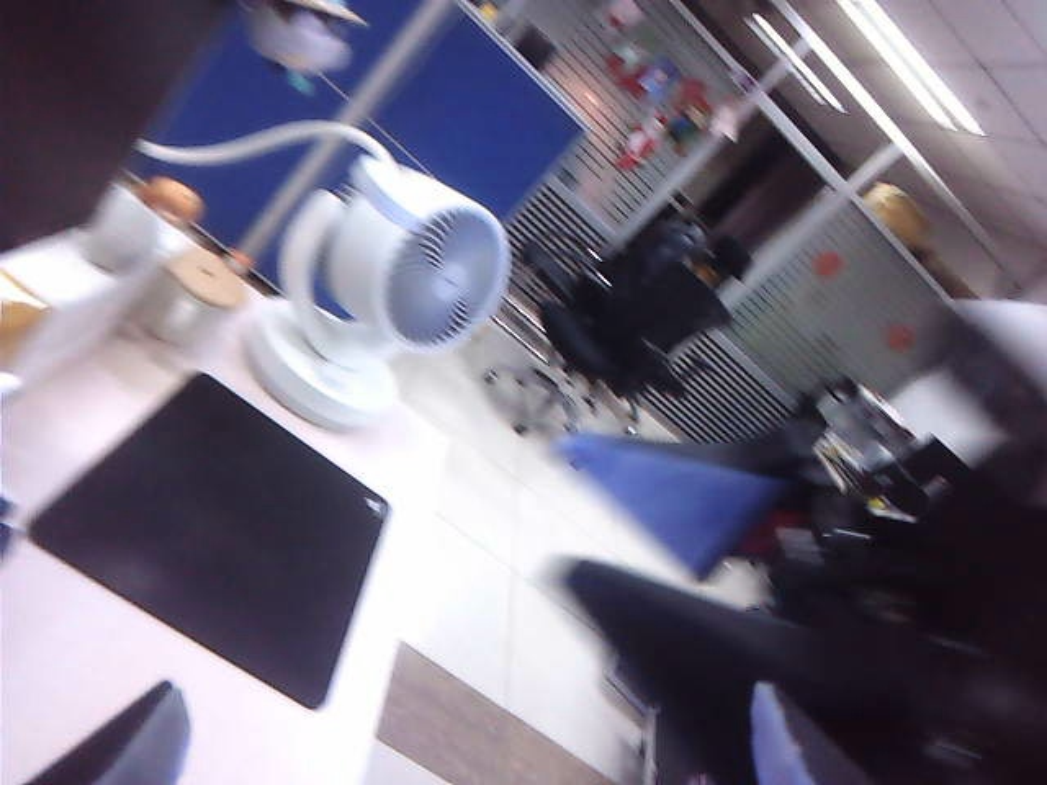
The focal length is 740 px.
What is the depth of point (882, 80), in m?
4.397
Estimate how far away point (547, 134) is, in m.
2.446
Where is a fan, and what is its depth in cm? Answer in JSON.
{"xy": [409, 254], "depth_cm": 83.8}
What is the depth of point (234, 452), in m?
0.772
